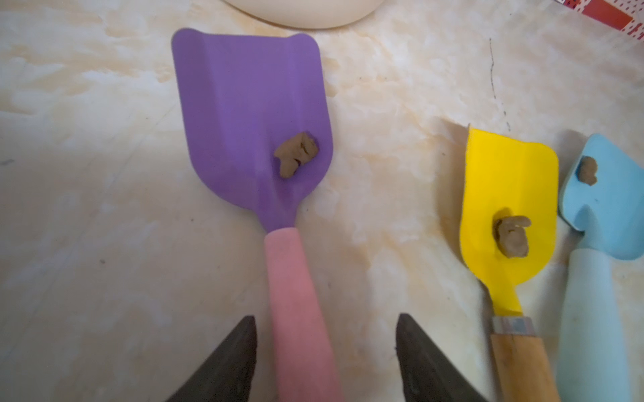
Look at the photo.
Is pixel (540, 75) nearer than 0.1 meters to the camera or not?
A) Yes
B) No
B)
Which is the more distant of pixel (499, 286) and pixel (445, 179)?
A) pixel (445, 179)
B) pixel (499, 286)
A)
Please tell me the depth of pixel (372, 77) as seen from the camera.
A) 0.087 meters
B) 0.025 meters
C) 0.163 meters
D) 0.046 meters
C)
